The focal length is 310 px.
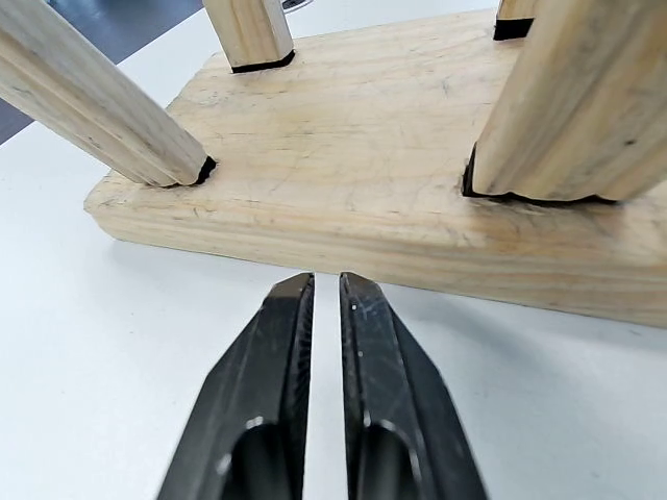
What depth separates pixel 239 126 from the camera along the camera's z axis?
0.563 ft

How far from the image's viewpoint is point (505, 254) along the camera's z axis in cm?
9.5

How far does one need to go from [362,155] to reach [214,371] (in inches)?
4.02

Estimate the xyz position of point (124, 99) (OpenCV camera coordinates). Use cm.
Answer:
(-7.9, -6.3, 12.0)

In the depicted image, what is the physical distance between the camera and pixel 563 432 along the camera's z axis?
8.8 cm

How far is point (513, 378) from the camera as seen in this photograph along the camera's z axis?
0.100m

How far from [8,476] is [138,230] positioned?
115 millimetres

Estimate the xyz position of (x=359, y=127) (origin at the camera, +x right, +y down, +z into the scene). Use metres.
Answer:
(0.012, -0.063, 0.143)

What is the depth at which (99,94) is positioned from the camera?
11.3 centimetres

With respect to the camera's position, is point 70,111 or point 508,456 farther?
point 70,111

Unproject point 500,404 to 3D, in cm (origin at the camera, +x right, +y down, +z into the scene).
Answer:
(5.1, 4.2, 9.7)

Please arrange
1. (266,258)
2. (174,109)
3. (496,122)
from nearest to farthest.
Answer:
1. (496,122)
2. (266,258)
3. (174,109)

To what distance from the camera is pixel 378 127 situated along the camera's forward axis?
139 millimetres

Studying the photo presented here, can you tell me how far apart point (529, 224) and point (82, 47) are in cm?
15.9

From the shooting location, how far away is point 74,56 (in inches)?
4.16

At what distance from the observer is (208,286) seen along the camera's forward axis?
0.146 meters

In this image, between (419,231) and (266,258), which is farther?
(266,258)

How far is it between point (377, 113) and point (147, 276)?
13.8cm

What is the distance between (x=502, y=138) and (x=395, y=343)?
0.186ft

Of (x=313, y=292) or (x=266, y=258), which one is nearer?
(x=313, y=292)

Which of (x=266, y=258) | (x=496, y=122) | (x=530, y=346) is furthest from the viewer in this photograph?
(x=266, y=258)

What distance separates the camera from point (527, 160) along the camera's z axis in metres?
0.080
